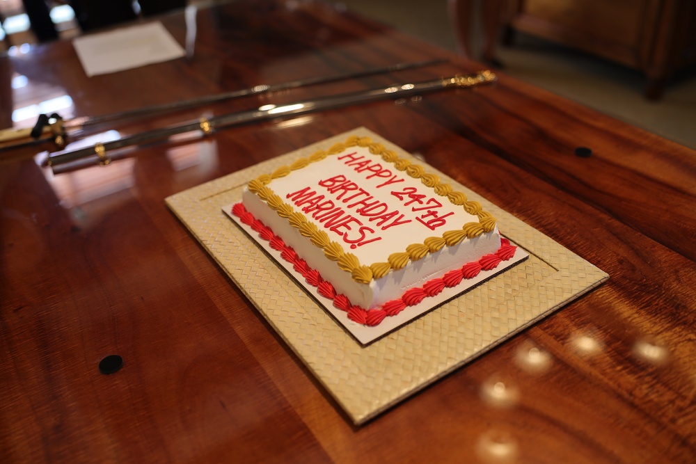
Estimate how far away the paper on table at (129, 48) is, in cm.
172.4
